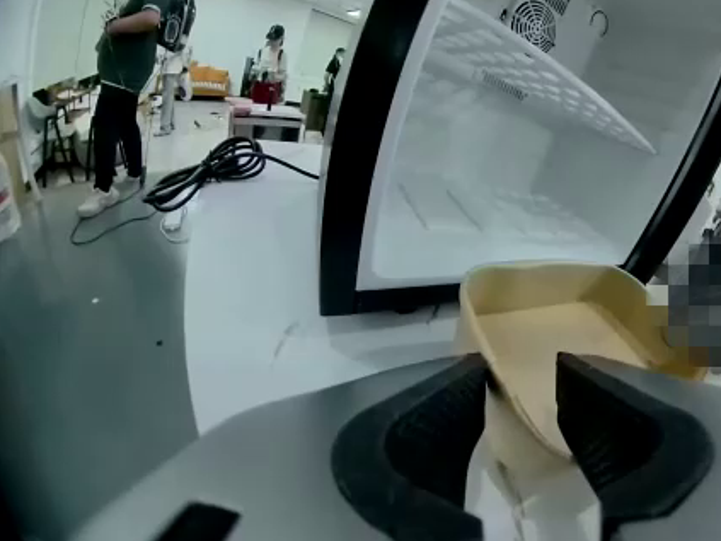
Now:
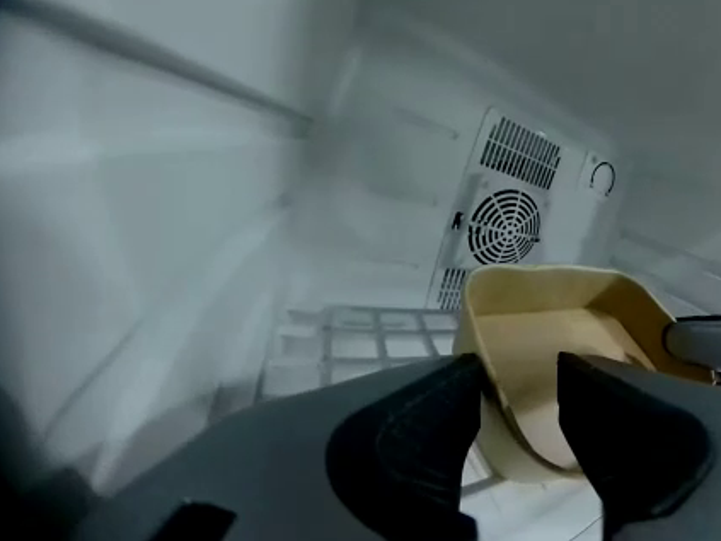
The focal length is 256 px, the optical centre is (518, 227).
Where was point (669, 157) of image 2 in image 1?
[646, 9]
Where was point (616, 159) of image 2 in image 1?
[608, 12]
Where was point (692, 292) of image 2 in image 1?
[663, 95]
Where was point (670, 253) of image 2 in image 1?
[647, 73]
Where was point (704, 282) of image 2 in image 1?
[671, 88]
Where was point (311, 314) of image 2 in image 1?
hidden
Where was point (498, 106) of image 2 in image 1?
out of view
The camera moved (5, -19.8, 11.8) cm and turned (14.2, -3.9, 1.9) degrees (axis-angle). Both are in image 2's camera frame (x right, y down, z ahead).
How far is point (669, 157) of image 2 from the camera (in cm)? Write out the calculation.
Same point in image 1: (646, 9)
Lens distortion: too large to triangulate
Depth ≈ 27.2 cm
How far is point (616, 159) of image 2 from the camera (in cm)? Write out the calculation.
Same point in image 1: (608, 12)
Lens distortion: too large to triangulate
Depth ≈ 31.7 cm
